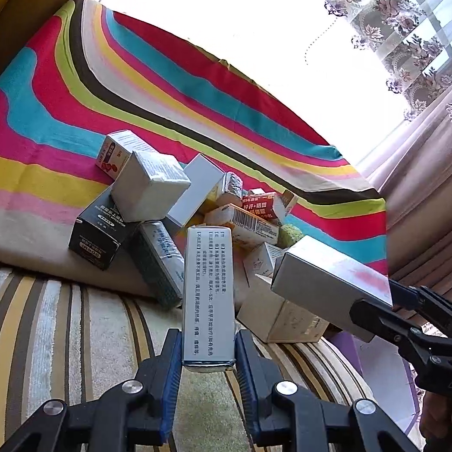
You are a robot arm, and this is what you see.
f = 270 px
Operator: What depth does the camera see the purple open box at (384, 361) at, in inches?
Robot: About 20.9 inches
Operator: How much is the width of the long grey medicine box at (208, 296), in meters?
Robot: About 0.024 meters
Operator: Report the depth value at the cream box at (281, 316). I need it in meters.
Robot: About 0.230 meters
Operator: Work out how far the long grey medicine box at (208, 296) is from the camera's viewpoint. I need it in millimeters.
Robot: About 123 millimeters
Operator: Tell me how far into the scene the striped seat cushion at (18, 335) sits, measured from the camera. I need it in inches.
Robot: About 4.6 inches
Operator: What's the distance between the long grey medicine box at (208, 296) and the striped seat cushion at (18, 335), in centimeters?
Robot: About 10.9 centimeters
